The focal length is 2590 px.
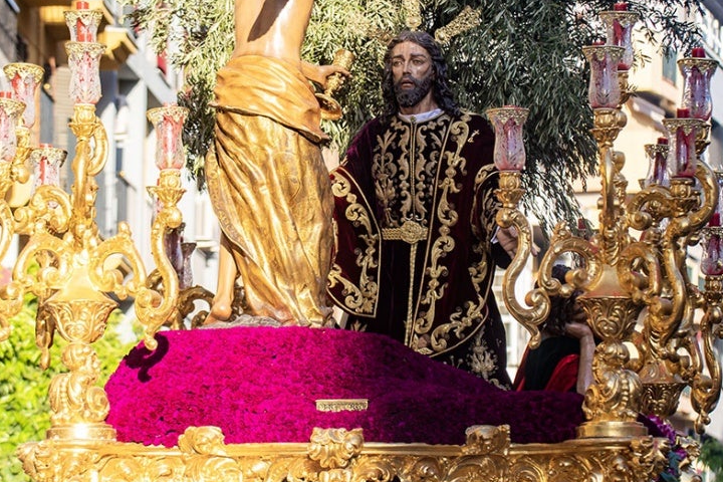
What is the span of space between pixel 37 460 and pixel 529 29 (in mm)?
10248

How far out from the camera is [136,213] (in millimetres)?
34972

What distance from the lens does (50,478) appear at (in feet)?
34.8

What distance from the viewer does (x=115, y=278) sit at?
35.9ft

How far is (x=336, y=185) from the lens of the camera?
12.5 metres

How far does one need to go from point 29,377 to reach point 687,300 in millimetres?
12284

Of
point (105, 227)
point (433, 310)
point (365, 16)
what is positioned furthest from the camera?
point (105, 227)

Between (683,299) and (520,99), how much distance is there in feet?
29.1

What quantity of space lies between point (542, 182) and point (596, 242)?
32.5ft

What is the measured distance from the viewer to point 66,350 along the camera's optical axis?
426 inches

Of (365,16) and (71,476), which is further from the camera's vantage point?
(365,16)

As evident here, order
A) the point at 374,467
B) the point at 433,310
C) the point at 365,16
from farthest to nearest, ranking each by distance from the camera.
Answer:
the point at 365,16
the point at 433,310
the point at 374,467

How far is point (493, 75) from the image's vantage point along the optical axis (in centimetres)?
1984

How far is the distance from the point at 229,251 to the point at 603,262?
1.73m

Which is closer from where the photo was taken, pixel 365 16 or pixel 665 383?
pixel 665 383

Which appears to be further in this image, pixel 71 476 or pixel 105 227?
pixel 105 227

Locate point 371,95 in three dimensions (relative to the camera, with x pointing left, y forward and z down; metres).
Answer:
(-0.07, 19.52, -1.09)

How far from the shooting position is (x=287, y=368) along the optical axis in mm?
10741

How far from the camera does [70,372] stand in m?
10.8

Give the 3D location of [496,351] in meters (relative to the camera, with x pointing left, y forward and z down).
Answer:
(-0.64, 12.41, 0.53)

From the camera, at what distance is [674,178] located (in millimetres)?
11549

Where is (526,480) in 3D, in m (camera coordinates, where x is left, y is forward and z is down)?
(-0.67, 10.57, 0.97)

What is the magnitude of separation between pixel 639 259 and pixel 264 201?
168cm
